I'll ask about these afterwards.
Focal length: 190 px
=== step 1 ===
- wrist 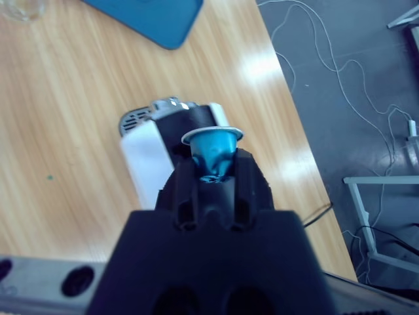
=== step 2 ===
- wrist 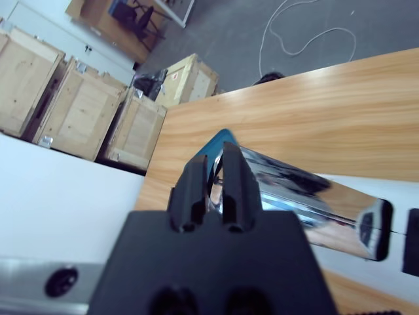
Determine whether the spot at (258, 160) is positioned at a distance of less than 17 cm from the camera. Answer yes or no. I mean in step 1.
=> no
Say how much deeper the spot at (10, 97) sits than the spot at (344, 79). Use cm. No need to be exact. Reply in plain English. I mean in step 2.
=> Roughly 33 cm farther from the camera.
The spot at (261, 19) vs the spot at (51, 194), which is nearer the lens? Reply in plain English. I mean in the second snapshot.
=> The spot at (51, 194).
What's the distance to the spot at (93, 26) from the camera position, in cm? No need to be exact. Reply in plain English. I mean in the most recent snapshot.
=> I'd say 319 cm.
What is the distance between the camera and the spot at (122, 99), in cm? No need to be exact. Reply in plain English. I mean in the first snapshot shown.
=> The depth is 34 cm.
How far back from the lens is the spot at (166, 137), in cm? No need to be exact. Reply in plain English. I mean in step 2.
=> Estimated at 89 cm.
